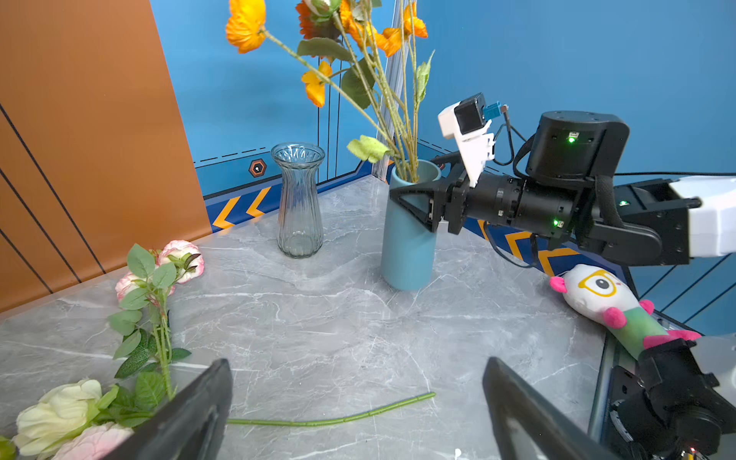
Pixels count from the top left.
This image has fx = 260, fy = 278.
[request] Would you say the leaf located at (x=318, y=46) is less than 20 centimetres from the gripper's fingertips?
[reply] no
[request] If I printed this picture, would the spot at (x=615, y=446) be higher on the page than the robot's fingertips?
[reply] No.
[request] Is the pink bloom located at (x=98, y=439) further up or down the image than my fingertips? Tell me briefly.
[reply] The pink bloom located at (x=98, y=439) is further down in the image.
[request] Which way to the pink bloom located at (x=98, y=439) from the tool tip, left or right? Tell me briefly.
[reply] Looks like left.
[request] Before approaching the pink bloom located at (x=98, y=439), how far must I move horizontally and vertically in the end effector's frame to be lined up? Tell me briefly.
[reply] The gripper should go 27.7 centimetres left and 22.9 centimetres down.
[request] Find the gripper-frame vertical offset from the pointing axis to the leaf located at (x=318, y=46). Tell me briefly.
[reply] Move the gripper 12.6 centimetres up.
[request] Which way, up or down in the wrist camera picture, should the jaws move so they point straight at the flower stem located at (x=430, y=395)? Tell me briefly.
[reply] I'd say down.
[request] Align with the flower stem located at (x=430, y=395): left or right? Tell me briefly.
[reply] Right, that's it.
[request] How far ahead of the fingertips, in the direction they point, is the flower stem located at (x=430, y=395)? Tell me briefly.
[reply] 17.3 centimetres.
